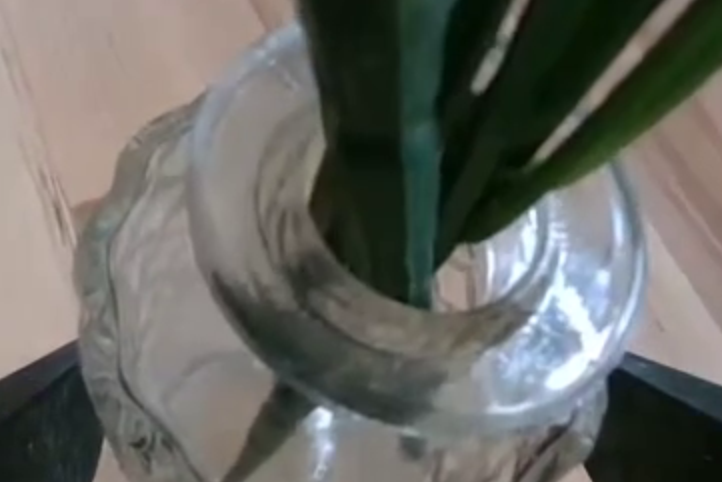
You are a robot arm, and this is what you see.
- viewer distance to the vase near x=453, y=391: 7 cm
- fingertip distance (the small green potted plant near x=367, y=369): 4 cm
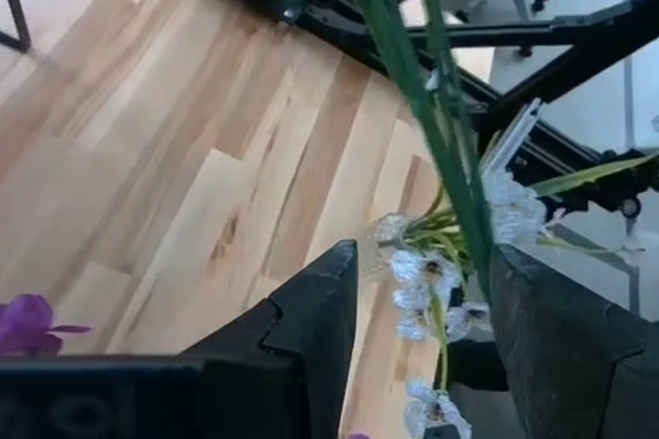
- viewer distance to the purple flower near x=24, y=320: 16 cm
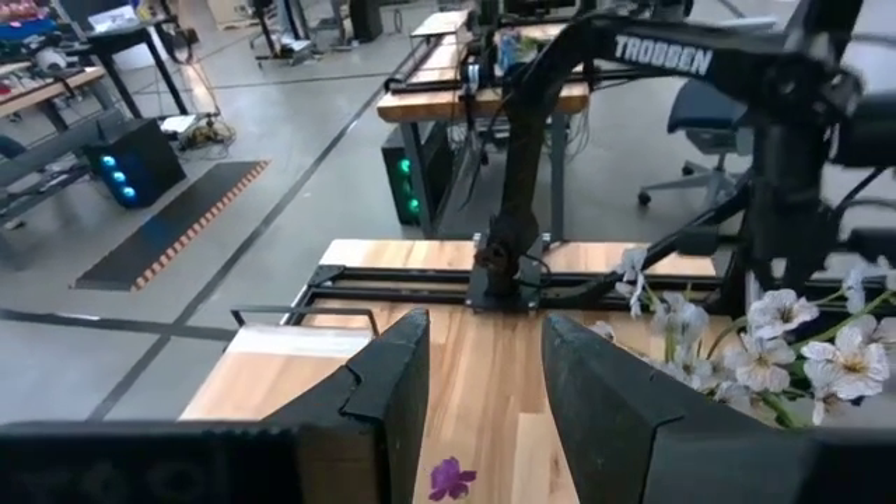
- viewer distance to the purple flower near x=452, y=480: 32 cm
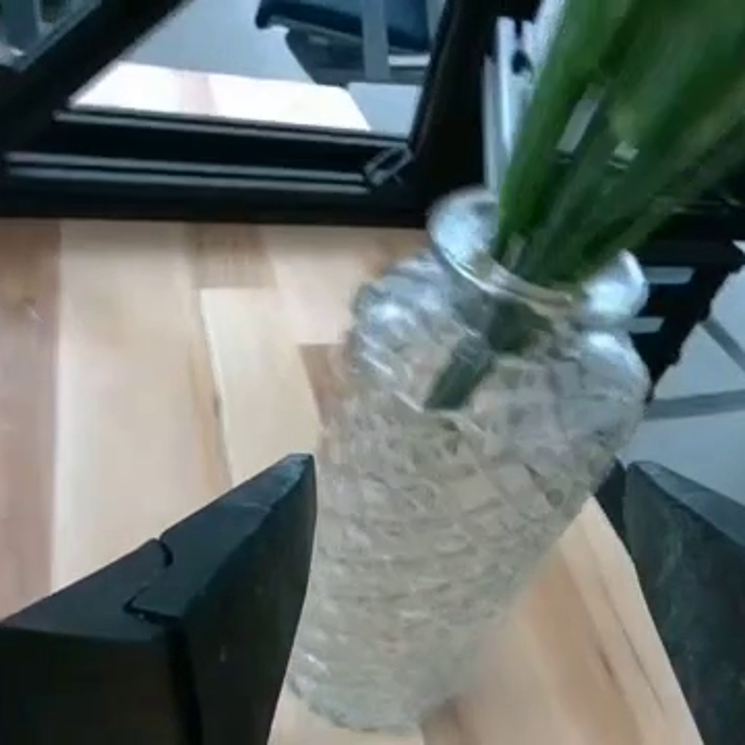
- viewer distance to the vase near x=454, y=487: 12 cm
